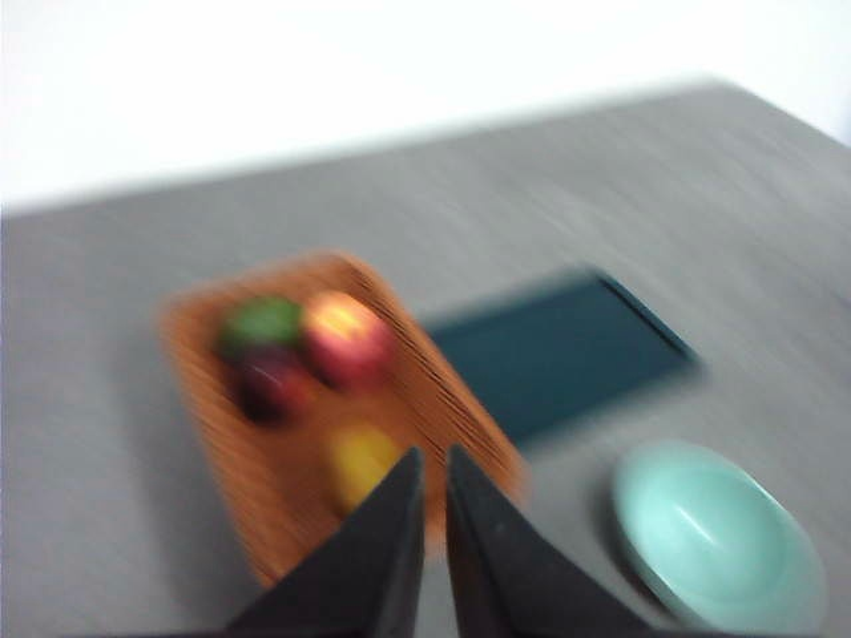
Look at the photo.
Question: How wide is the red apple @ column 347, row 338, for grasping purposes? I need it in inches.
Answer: 3.6 in.

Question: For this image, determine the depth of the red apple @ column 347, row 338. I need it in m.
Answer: 0.507 m.

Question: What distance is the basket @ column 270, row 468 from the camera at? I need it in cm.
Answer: 48.2 cm.

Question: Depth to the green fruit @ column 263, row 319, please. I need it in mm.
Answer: 528 mm.

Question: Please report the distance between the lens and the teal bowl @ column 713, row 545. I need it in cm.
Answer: 46.3 cm.

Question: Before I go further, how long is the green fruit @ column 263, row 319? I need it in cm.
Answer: 7.0 cm.

